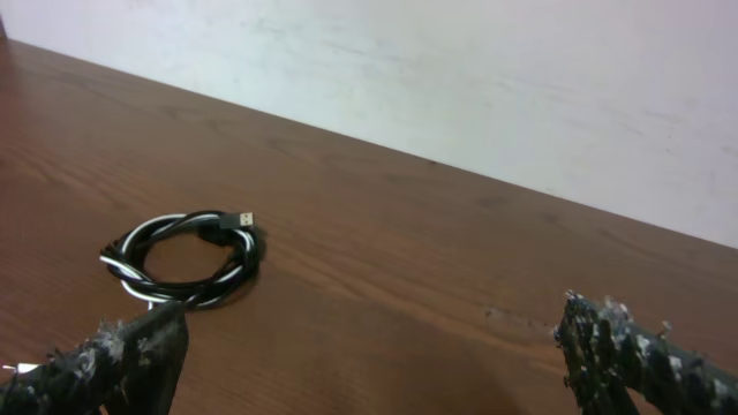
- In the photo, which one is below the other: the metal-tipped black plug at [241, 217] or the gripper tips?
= the gripper tips
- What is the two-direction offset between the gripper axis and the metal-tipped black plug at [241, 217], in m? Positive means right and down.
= [-0.119, 0.086]
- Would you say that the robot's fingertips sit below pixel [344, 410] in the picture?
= no
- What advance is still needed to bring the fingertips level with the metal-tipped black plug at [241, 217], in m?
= 0.246
